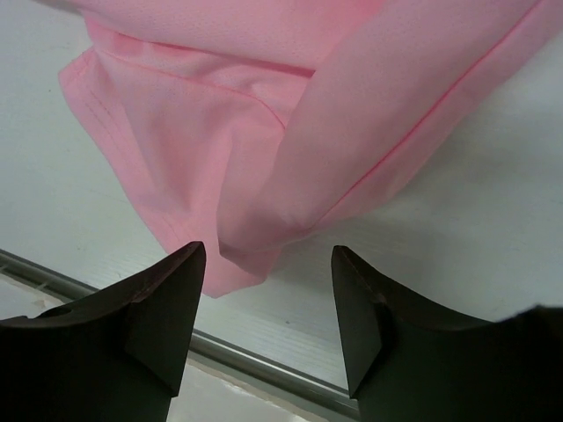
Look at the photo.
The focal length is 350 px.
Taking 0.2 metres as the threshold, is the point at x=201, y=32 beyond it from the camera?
no
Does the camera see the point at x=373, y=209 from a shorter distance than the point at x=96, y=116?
yes
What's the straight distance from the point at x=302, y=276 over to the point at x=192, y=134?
0.096 metres
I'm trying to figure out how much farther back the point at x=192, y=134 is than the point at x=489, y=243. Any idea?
0.024 metres
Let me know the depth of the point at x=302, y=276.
0.193 metres
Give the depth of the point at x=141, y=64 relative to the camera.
0.161 metres
